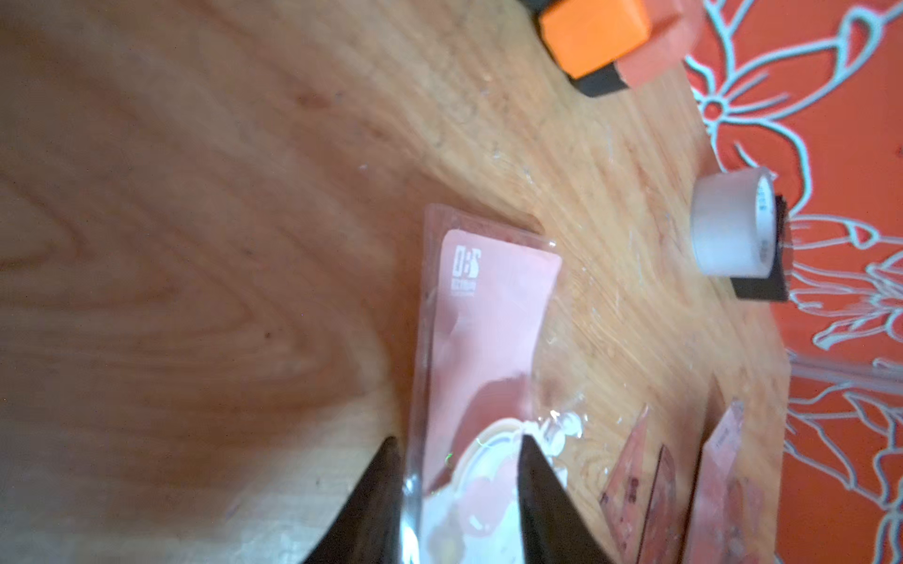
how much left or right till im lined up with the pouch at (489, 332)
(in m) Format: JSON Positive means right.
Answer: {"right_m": 0.014}
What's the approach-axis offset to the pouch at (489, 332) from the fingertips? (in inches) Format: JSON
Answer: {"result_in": 2.0}
